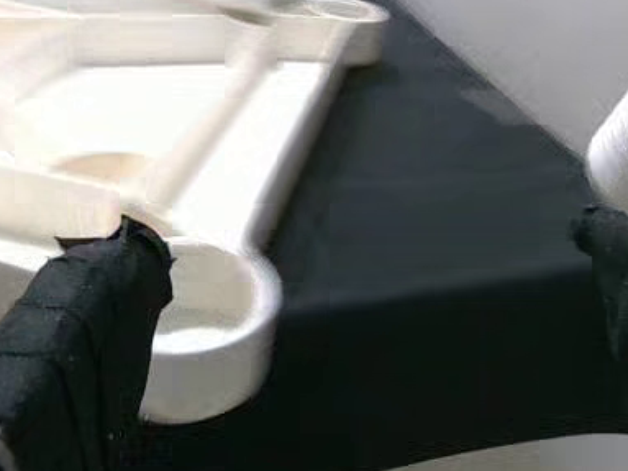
Distance between the spot at pixel (373, 168) and the spot at pixel (364, 265) please
I need it in centimetres. Answer: 9.1 centimeters
Give an estimate of the distance between the spot at pixel (591, 238) and the spot at pixel (287, 248). I need it in centimetres. Answer: 23.3 centimeters
What's the distance between the spot at pixel (496, 68) and the spot at pixel (477, 291), in centimetres? Answer: 34.5 centimeters
